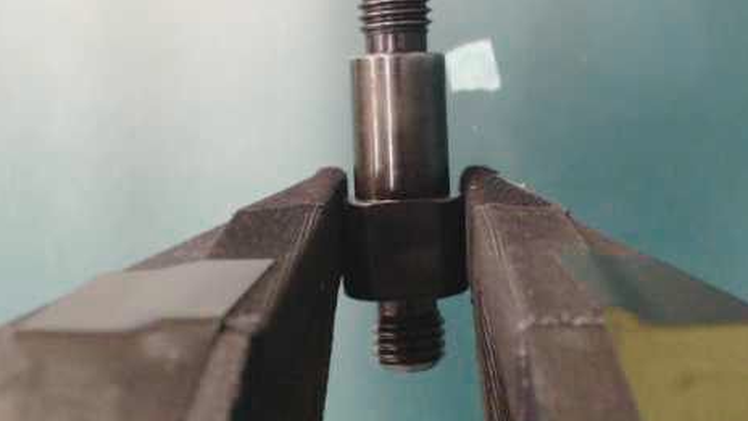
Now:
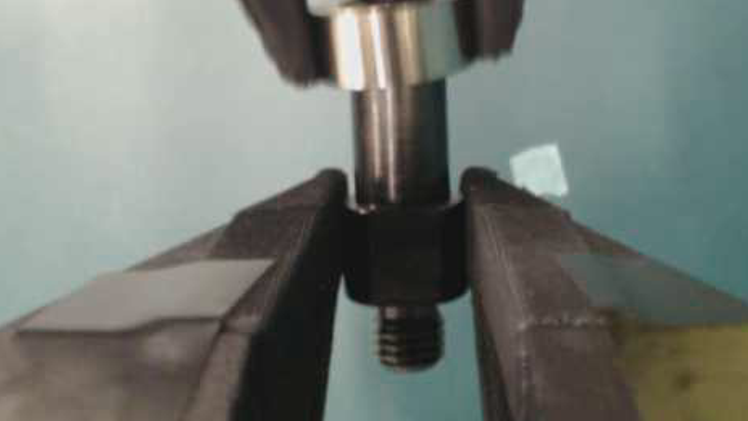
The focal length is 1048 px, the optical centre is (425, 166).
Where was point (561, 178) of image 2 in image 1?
[495, 75]
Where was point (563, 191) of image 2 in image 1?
[495, 86]
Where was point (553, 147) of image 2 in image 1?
[487, 44]
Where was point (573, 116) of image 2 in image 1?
[506, 12]
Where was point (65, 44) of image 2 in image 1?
out of view
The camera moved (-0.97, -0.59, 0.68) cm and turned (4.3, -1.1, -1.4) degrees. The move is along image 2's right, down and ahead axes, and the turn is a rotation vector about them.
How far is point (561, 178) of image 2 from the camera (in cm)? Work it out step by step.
Match in image 1: (495, 75)
Lens distortion: small
Without the rotation = (495, 75) rotated by (-4.3, 1.1, 1.4) degrees = (516, 156)
Parallax in x = 516 − 561 = -45 px
Pixels from centre = 516 − 425 = 91 px
Depth = (focal length × move right − pixels from centre × move ahead) / parallax = (1048 × (-0.97) − 91 × 0.68) / (-45) = (-1016.56 − 61.88) / (-45) = -1078.44 / (-45) = 24.0 cm
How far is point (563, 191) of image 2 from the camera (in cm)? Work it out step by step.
Match in image 1: (495, 86)
Lens distortion: small
Without the rotation = (495, 86) rotated by (-4.3, 1.1, 1.4) degrees = (516, 167)
Parallax in x = 516 − 563 = -47 px
Pixels from centre = 516 − 425 = 91 px
Depth = (focal length × move right − pixels from centre × move ahead) / parallax = (1048 × (-0.97) − 91 × 0.68) / (-47) = (-1016.56 − 61.88) / (-47) = -1078.44 / (-47) = 22.9 cm
